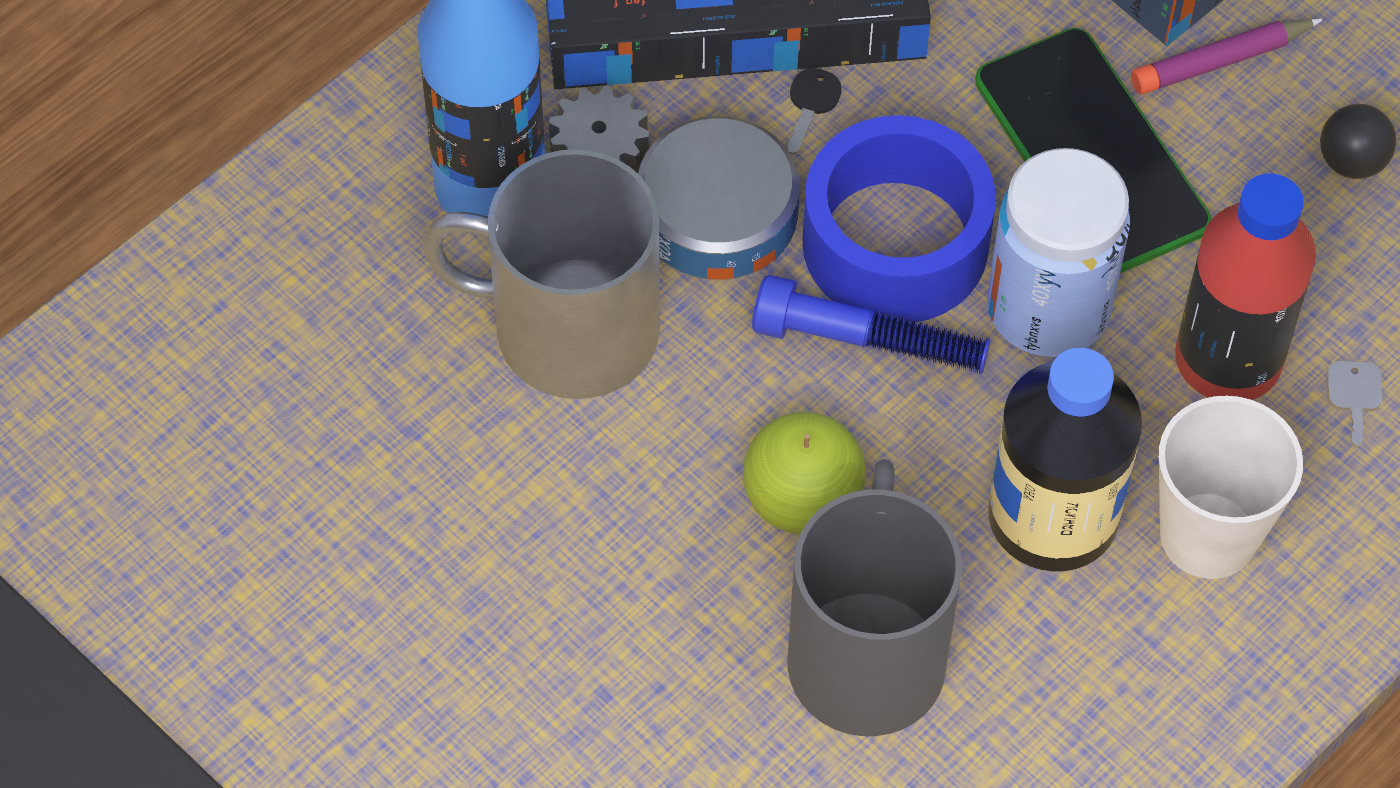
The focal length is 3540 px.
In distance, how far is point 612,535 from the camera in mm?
1784

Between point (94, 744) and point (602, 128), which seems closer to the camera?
point (94, 744)

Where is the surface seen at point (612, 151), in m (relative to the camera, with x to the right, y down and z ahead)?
(-0.046, -0.128, 1.870)

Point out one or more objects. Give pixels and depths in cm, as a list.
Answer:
- jar [1058, 252]: 174.6 cm

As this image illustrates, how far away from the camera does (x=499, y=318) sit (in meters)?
1.802

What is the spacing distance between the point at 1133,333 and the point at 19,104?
1369 millimetres

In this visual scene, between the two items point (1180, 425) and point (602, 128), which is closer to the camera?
point (1180, 425)

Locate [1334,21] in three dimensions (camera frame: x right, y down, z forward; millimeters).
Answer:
(348, -204, 1941)

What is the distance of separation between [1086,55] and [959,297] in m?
0.170

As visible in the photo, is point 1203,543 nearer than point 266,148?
Yes

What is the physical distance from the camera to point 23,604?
175.0cm

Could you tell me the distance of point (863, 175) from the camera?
73.78 inches

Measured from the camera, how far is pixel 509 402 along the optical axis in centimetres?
182.1

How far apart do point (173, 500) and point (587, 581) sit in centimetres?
21.5

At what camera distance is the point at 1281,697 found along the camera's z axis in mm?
1743

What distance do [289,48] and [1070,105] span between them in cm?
120.6

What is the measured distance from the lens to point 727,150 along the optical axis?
1855mm

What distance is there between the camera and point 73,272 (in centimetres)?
286.2
